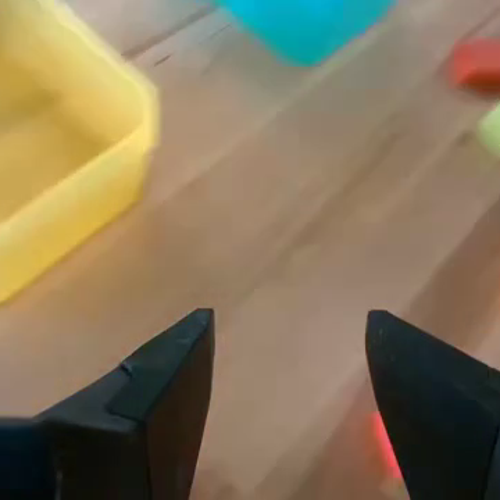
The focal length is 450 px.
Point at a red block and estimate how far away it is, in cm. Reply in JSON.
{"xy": [496, 64], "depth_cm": 31.2}
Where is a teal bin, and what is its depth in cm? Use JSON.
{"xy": [304, 28], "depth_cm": 28.0}
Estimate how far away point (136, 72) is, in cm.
27.6
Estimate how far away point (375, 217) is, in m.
0.265
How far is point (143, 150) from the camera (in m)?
0.199
